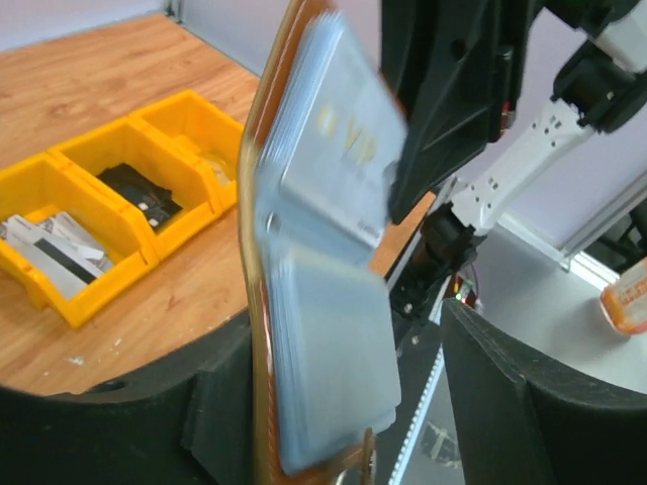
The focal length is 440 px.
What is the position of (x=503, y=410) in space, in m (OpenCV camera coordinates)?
(0.032, 0.030, 0.075)

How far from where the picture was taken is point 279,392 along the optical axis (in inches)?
4.35

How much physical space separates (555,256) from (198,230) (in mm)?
705

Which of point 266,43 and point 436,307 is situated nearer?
point 436,307

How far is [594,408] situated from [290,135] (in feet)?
0.34

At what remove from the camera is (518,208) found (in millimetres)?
892

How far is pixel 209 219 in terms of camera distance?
61.9cm

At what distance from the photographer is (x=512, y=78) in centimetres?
21.6

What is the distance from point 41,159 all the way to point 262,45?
1.926 ft

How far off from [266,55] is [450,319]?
3.220 feet

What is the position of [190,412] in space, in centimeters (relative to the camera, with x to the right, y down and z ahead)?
(-2.1, 2.8, 7.2)

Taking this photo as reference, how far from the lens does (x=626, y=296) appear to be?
75.2cm

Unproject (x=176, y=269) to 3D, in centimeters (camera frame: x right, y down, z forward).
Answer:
(-19.0, 3.5, 58.5)

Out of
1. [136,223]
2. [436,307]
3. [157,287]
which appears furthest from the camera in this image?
[436,307]

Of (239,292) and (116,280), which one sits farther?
(239,292)

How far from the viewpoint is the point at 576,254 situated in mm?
869

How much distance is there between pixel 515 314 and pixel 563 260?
0.772ft

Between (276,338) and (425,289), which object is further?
(425,289)

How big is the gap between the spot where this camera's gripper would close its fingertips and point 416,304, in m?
0.54

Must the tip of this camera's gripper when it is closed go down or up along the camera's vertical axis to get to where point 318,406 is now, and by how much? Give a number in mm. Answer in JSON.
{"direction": "down", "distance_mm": 25}

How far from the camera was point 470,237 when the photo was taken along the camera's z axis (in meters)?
0.59

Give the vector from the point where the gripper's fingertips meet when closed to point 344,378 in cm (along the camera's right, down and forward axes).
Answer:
(-0.5, 2.3, -1.2)

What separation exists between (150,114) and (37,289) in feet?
0.99

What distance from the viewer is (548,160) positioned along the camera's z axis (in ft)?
1.74

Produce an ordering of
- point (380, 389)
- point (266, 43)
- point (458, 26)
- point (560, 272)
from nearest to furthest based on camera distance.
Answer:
point (380, 389) → point (458, 26) → point (560, 272) → point (266, 43)

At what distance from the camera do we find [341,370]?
0.14 meters

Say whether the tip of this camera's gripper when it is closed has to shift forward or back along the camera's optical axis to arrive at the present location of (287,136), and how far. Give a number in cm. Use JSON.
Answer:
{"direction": "back", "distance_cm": 2.0}
